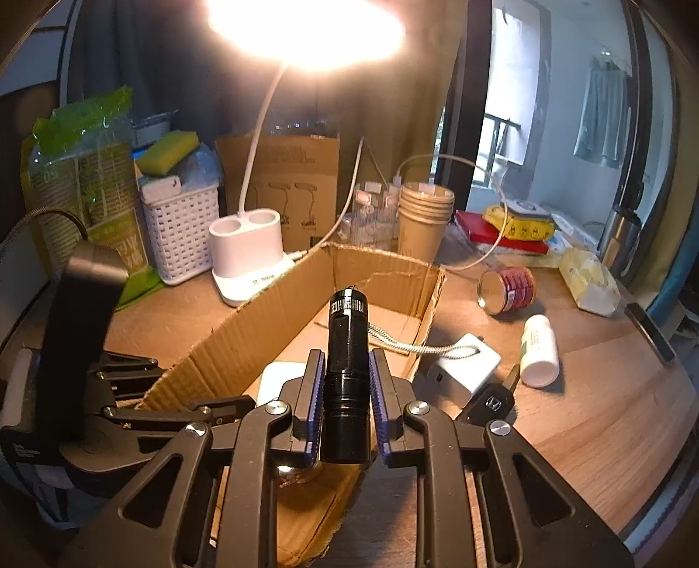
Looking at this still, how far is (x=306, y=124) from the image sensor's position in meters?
0.367

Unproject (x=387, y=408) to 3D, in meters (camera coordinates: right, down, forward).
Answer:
(0.013, 0.039, 0.079)

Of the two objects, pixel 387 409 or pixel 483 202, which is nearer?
pixel 387 409

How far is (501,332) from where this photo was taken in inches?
10.97

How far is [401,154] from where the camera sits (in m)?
0.436

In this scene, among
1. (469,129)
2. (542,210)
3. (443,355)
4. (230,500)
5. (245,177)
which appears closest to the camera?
(230,500)

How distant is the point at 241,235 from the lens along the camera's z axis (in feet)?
0.949

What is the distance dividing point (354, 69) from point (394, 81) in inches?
2.83

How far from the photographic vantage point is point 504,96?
63.21 inches

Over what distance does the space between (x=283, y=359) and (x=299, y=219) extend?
0.674ft

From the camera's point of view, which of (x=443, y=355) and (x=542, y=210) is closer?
(x=443, y=355)

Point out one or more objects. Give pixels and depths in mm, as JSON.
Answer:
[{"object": "white charger", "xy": [463, 372], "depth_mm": 203}, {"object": "white pill bottle", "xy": [540, 345], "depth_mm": 209}, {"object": "car key", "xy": [494, 398], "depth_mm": 190}, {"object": "black flashlight", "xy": [347, 345], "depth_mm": 118}, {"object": "red can", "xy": [509, 289], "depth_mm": 271}]

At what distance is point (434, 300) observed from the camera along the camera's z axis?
0.214 meters

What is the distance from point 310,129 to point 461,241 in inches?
12.85

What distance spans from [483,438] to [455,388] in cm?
15.1

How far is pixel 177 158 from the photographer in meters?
0.233

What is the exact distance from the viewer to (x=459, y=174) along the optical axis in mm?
543

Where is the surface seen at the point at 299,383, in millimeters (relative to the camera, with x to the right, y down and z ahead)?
(-17, 36, 94)
